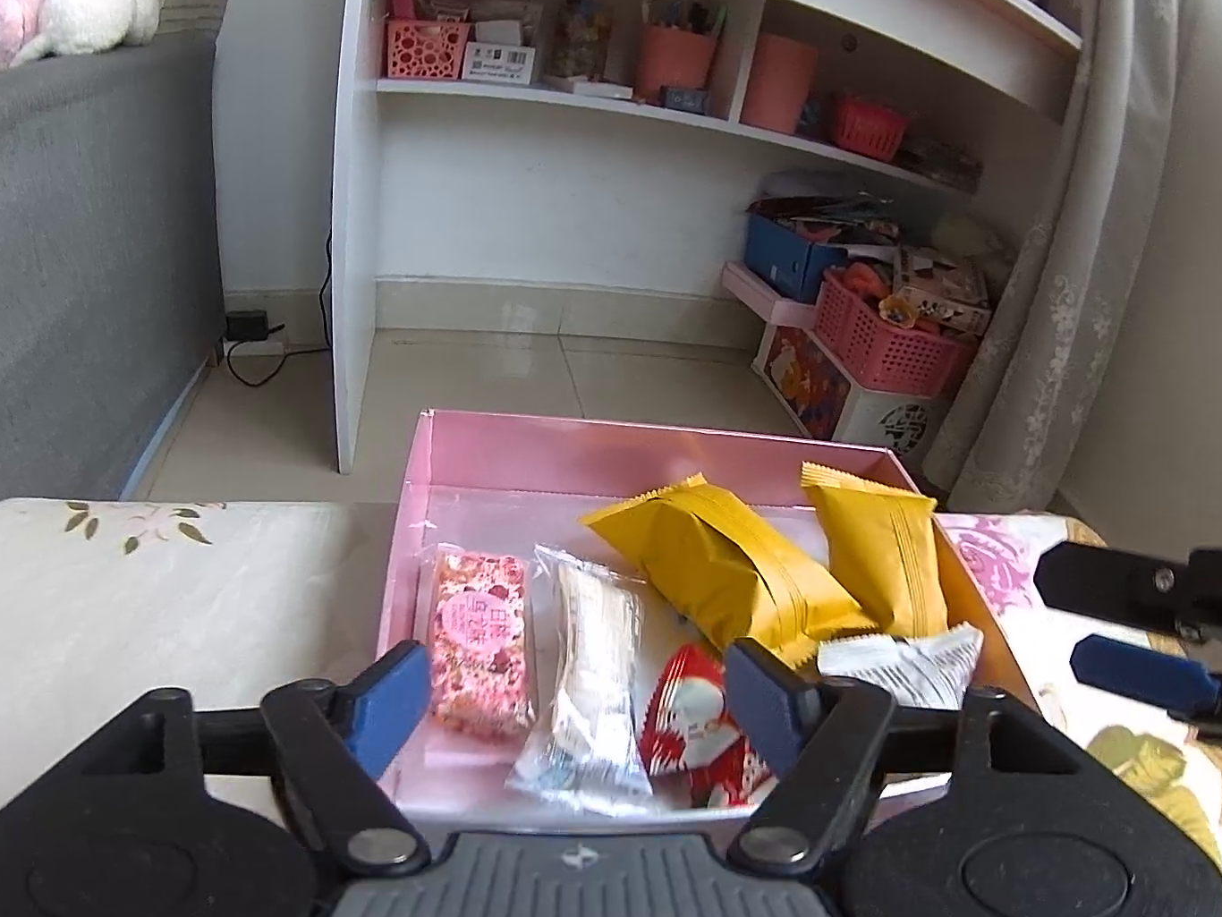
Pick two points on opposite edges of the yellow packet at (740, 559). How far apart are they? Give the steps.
Actual span ≈ 4.9 cm
Edges: (687, 617), (771, 527)
Span in pixels = √((771 − 687)² + (617 − 527)²) = 123 px
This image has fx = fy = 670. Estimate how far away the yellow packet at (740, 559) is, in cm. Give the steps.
Depth = focal length × actual span / span in pixels = 670 × 4.9 / 123 = 26.7 cm
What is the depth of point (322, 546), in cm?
28.6
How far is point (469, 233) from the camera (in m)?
1.036
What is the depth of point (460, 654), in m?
0.224
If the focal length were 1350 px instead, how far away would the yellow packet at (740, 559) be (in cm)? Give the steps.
Depth = focal length × actual span / span in pixels = 1350 × 4.9 / 123 = 53.8 cm
